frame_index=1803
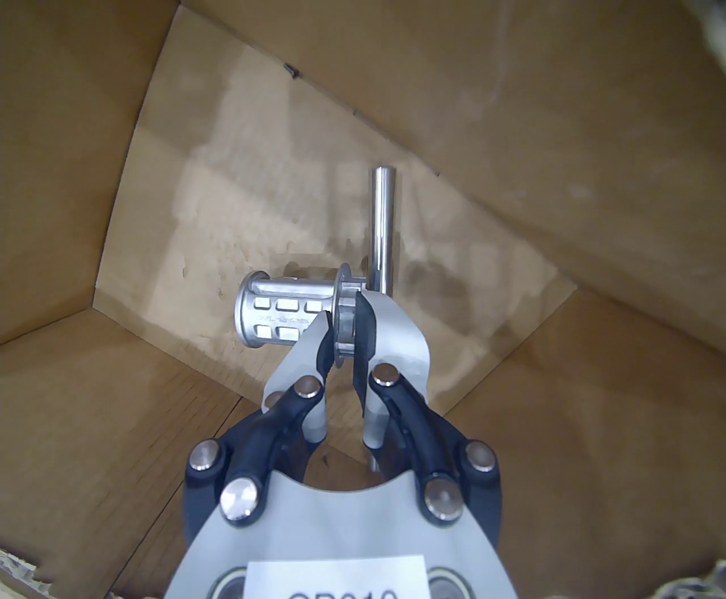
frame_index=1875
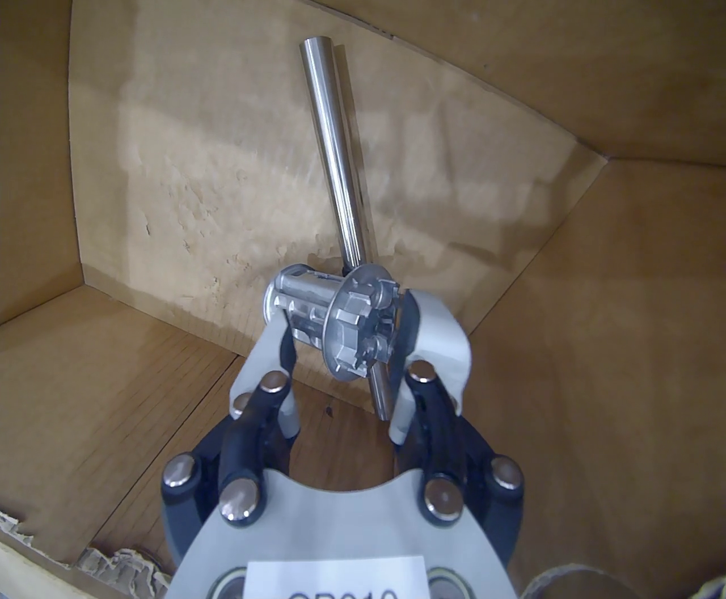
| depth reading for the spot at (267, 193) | 157 millimetres. |
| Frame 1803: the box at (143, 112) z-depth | 159 millimetres. |
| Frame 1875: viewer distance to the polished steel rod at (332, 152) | 128 millimetres. |
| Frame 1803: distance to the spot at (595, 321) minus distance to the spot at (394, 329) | 52 millimetres. |
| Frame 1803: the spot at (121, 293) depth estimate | 204 millimetres. |
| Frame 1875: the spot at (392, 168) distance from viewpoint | 140 millimetres. |
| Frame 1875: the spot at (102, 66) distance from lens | 135 millimetres. |
